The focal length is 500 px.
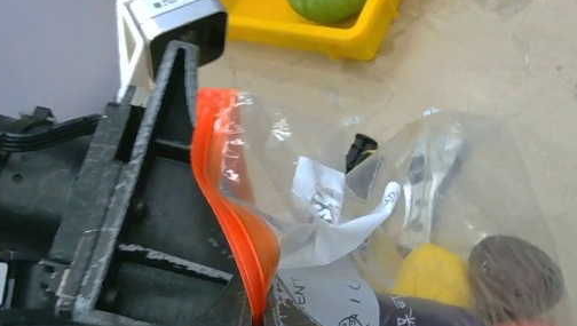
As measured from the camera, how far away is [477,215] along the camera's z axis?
0.39 m

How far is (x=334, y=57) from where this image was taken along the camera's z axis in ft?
1.70

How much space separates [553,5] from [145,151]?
413mm

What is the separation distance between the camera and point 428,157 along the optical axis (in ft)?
1.37

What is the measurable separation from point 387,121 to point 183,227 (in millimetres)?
332

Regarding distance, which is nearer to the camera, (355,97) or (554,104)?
(554,104)

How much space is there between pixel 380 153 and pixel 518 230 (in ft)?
0.41

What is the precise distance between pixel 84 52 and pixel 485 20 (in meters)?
0.49

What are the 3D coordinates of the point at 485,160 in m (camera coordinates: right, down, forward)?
(0.160, -0.002, 0.412)

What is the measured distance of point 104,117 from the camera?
0.20 metres

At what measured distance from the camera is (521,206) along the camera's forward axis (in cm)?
38.7

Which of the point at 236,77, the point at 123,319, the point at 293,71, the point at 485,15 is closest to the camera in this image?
the point at 123,319

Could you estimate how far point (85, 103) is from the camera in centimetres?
69.0

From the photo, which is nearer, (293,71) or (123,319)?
(123,319)

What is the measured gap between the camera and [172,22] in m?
0.22

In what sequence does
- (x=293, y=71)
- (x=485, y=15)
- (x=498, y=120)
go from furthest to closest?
(x=293, y=71) > (x=485, y=15) > (x=498, y=120)

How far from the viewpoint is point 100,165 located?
179mm

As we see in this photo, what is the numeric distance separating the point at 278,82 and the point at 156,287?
41.2 cm

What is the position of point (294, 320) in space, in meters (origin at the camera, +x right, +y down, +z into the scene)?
(0.001, 0.032, 0.100)

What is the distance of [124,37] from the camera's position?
0.22 m

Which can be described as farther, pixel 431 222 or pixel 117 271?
pixel 431 222

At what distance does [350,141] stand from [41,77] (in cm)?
42.1

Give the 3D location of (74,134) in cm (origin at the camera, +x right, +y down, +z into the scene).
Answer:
(-8.9, -1.2, 20.2)
